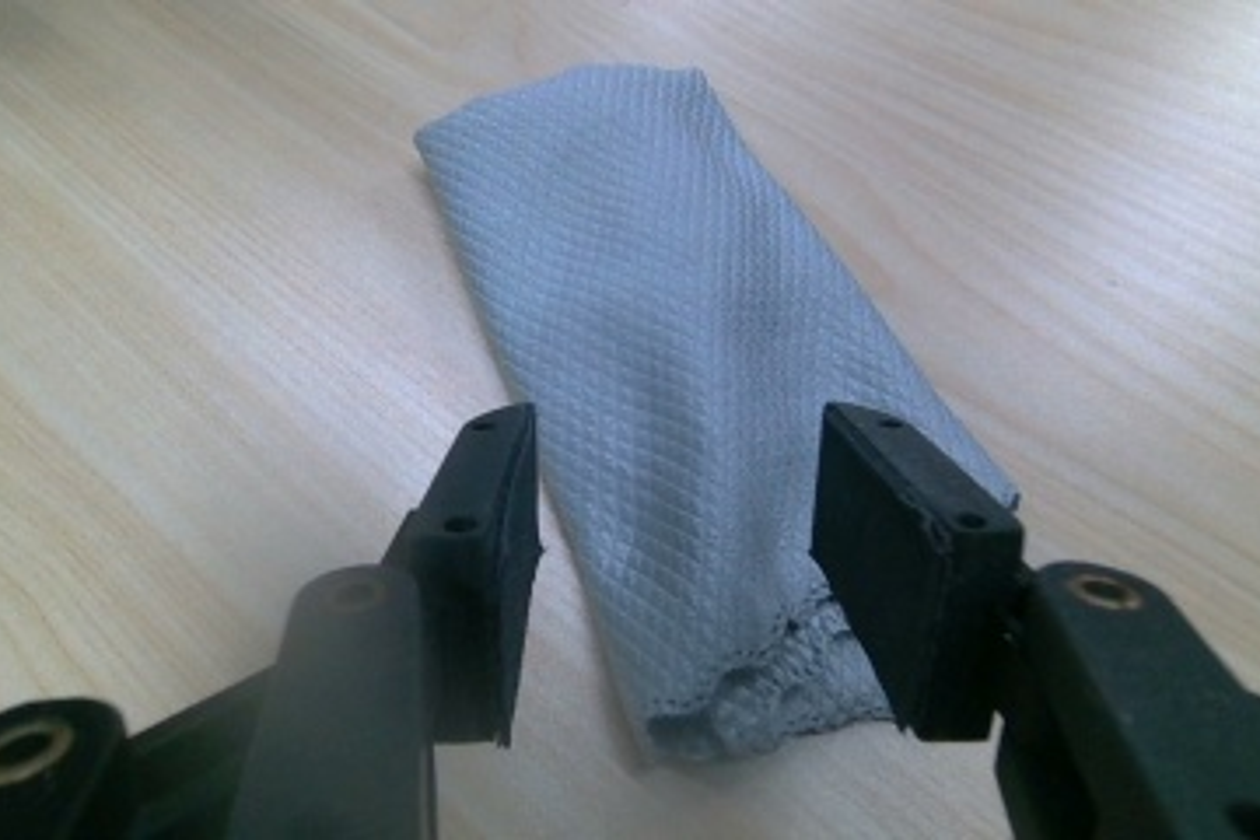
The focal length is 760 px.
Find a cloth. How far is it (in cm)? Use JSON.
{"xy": [694, 351], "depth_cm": 13.3}
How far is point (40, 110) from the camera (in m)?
0.175
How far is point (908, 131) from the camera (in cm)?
19.1
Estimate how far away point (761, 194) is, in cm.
16.2
